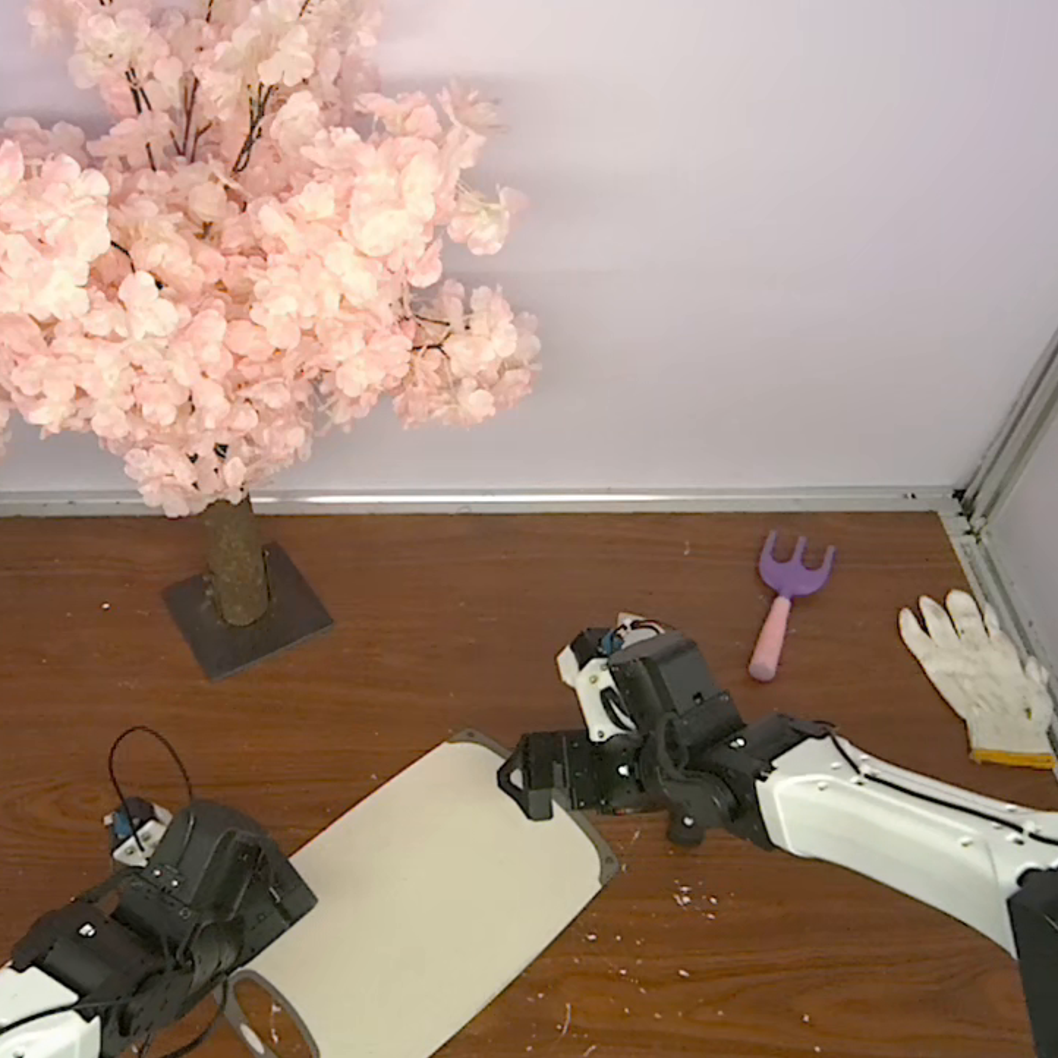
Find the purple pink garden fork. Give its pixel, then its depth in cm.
(790, 579), 114.7 cm
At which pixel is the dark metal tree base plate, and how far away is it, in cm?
(292, 613), 114.1 cm
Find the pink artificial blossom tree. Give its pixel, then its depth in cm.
(236, 249), 77.6 cm
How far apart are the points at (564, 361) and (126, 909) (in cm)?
79.1
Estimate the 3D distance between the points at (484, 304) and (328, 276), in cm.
15.6
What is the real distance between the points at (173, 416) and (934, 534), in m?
0.89
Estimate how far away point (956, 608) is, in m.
1.13
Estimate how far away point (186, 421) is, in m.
0.77
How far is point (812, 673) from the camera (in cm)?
108.1
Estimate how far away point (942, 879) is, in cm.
54.0
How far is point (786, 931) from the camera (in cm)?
90.9
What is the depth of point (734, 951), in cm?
90.5
